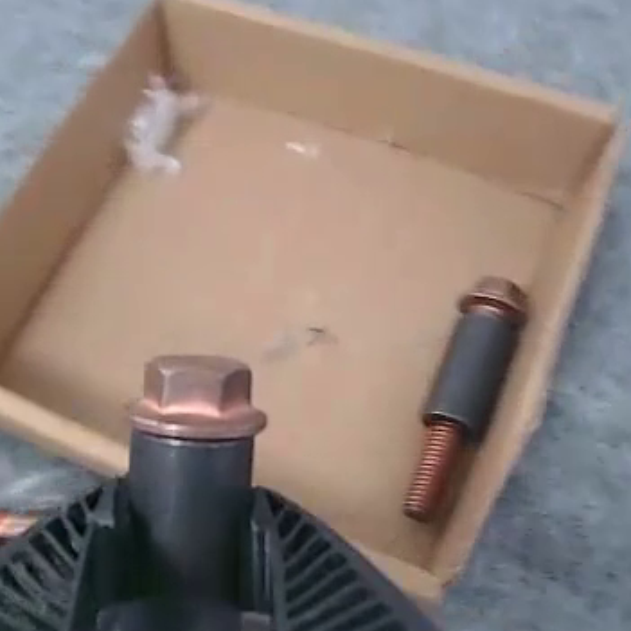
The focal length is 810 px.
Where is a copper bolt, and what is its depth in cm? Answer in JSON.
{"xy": [195, 396], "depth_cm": 11.3}
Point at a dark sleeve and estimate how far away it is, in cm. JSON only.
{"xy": [180, 567], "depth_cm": 11.5}
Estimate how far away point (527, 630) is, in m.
0.213
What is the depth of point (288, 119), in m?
0.294
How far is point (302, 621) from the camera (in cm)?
9.3
